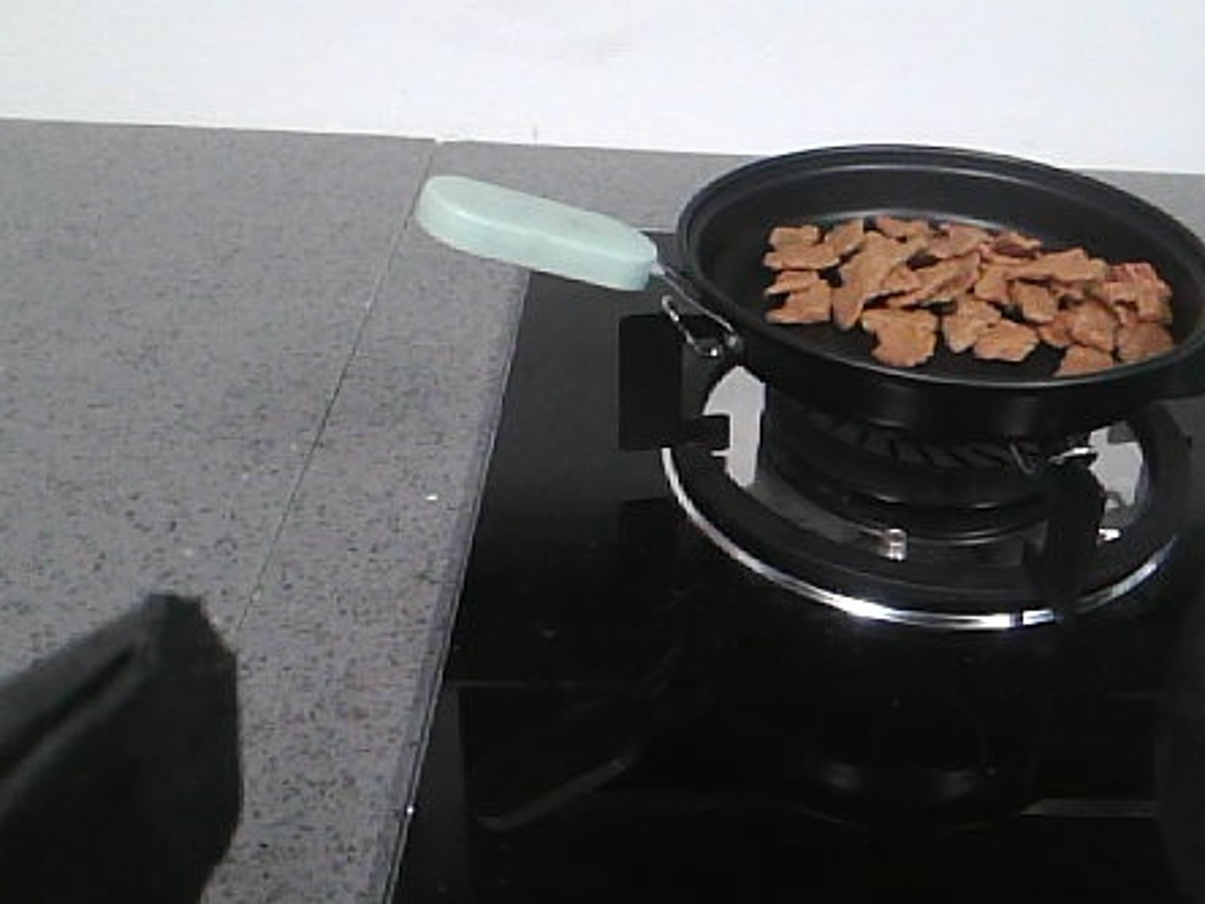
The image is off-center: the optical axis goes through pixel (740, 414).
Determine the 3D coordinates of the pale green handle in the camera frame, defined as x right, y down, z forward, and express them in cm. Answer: -6.2, -4.9, 34.4
